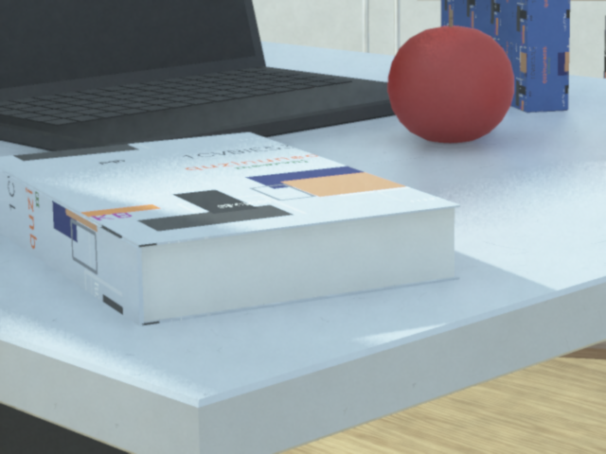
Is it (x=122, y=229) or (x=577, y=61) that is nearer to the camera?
(x=122, y=229)

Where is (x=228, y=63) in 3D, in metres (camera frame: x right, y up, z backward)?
(-0.058, 0.127, -1.348)

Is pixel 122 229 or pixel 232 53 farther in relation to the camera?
pixel 232 53

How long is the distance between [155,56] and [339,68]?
0.651 ft

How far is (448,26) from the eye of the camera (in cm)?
107.5

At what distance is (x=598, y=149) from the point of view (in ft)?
3.47

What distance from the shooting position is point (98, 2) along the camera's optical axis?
127.4 centimetres

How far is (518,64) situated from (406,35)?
3439 mm

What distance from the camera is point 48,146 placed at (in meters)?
1.08

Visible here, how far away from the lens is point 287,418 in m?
0.63

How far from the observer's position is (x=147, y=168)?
0.84 meters

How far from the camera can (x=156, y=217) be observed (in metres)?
0.73

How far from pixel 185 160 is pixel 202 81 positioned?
42.8 centimetres

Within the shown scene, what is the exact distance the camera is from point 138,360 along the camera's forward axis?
0.65 meters

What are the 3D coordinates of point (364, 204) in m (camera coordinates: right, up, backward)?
(0.027, 0.010, -0.753)

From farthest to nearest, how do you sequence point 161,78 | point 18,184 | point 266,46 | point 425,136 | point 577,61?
point 577,61, point 266,46, point 161,78, point 425,136, point 18,184

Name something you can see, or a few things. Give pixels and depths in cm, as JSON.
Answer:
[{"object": "laptop", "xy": [157, 76], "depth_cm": 130.1}]

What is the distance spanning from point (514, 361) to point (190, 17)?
0.67 metres
